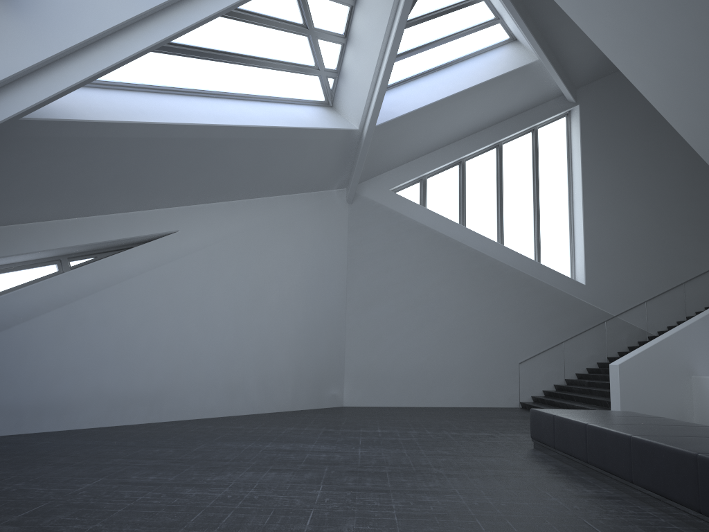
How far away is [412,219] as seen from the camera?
17700 mm

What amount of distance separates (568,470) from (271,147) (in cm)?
890

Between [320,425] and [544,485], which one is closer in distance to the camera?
[544,485]

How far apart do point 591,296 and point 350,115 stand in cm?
945

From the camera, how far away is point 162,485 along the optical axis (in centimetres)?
574

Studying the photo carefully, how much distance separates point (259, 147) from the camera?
12923mm

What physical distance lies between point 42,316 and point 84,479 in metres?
4.40

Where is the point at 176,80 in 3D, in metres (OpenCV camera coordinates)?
(-3.33, -3.48, 11.50)

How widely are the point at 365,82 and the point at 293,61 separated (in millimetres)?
1877

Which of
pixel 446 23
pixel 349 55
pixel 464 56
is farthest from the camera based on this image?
pixel 464 56

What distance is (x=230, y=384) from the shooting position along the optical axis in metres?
12.9

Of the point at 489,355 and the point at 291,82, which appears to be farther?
the point at 489,355

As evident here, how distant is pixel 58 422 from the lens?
9.66 m

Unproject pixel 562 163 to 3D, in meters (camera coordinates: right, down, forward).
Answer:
(6.80, -3.36, 20.05)

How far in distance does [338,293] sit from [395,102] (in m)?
5.30

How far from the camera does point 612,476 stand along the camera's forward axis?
244 inches

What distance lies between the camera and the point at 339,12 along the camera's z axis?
534 inches

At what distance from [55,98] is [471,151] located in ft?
42.1

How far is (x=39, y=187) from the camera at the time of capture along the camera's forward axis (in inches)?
373

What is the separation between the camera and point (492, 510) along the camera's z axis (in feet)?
16.8

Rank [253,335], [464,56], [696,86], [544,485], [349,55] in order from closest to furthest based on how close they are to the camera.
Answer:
1. [544,485]
2. [696,86]
3. [253,335]
4. [349,55]
5. [464,56]

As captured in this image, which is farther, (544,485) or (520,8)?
(520,8)

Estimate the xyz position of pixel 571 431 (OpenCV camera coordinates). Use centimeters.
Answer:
(261, 199, 740)
